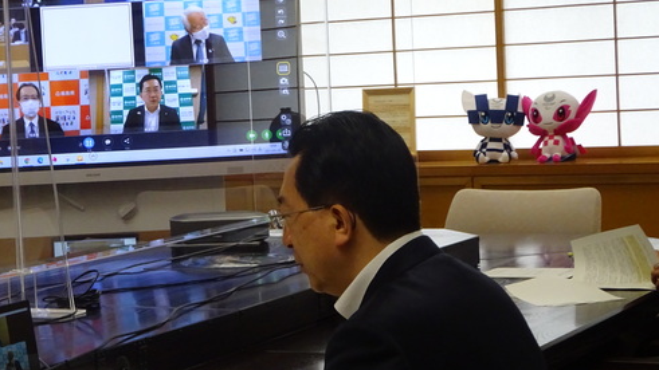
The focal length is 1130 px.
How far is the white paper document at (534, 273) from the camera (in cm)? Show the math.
Edge pixels: (484, 273), (572, 273)
True span ≈ 25.5 cm
Apparent span = 572 - 484 = 88 px
Distance from the camera = focal length × true span / apparent span = 1130 × 25.5 / 88 = 327.4 cm
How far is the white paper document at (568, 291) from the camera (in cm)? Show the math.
Edge pixels: (512, 297), (619, 297)
True span ≈ 27.9 cm
Apparent span = 619 - 512 = 107 px
Distance from the camera = focal length × true span / apparent span = 1130 × 27.9 / 107 = 294.6 cm
